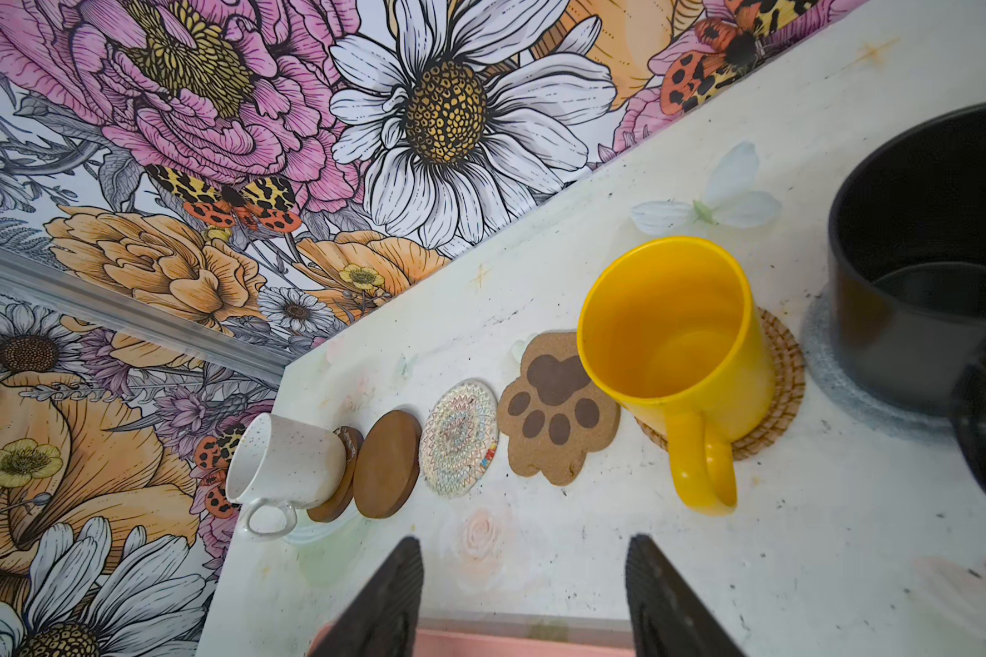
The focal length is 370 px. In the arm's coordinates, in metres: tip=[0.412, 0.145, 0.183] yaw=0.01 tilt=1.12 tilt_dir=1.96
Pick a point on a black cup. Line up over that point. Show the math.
Black cup: pixel (947, 267)
Going straight down, the gripper lands at: (702, 567)
Gap right in the picture ≈ 0.149 m
Gap up in the picture ≈ 0.121 m
Picture right, in the arm's axes = (cos(yaw), sin(yaw)) = (cos(0.01), sin(0.01)) = (1.000, 0.010)
Picture up, in the arm's axes = (-sin(yaw), cos(yaw)) = (-0.010, 1.000)
Move = gap right · picture right + gap up · picture up = 0.149 · (1.000, 0.010) + 0.121 · (-0.010, 1.000) = (0.148, 0.122) m
Goal = tip + move = (0.412, 0.145) + (0.148, 0.122) = (0.560, 0.267) m
Distance to move = √(0.148² + 0.122²) = 0.192 m
Lined up already (within 0.02 m)? 0.192 ≥ 0.02, so no
